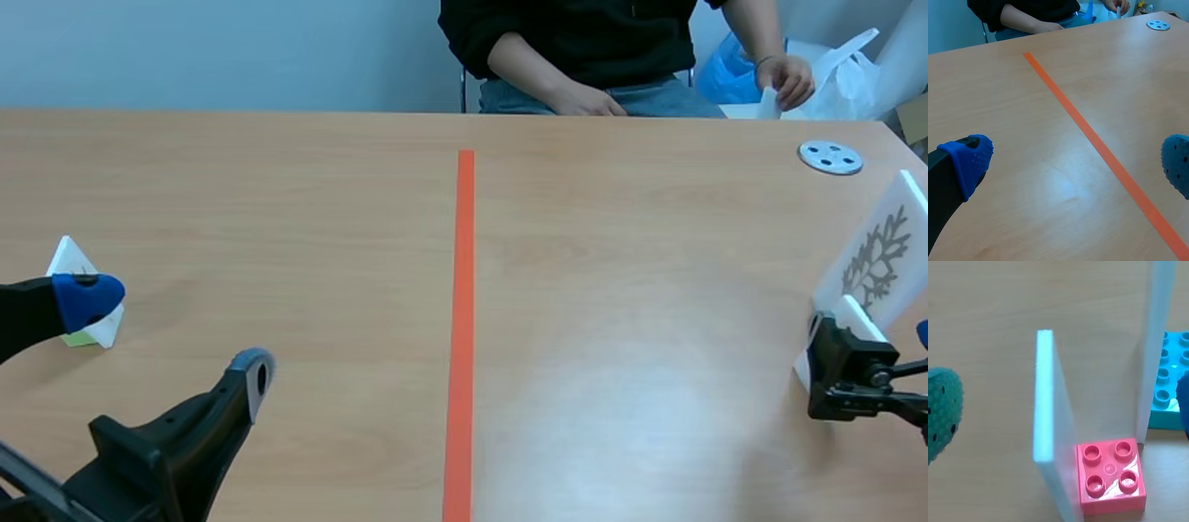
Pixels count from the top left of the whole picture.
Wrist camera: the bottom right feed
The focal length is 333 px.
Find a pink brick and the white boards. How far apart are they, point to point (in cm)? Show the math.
Pink brick: pixel (1111, 476), depth ~ 16.5 cm
White boards: pixel (1049, 428), depth ~ 9.7 cm
Gap in the image plane ~ 4.0 cm
Depth gap = 16.5 - 9.7 = 6.8 cm
Straight-line distance = sqrt(gap in the image plane**2 + depth gap**2) = sqrt(4.0**2 + 6.8**2) = 7.9 cm
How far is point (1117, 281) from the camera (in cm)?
29.6
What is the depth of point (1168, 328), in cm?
25.6
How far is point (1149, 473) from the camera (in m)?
0.186
